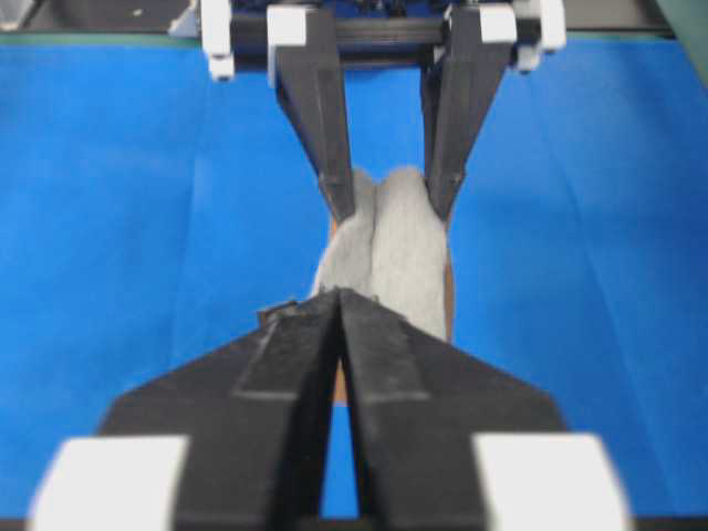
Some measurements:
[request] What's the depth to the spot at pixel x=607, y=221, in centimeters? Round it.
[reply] Somewhere near 52 centimeters.
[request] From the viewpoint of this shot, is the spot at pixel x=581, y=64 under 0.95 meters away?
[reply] yes
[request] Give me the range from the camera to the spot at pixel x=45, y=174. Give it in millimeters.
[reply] I'd say 557 millimeters.
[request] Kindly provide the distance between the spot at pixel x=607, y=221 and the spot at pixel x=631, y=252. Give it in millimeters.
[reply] Estimated: 33 millimeters.
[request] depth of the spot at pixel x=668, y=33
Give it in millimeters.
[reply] The camera is 713 millimeters from the spot at pixel x=668, y=33.
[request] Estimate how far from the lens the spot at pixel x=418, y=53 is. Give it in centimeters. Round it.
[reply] 32 centimeters from the camera.
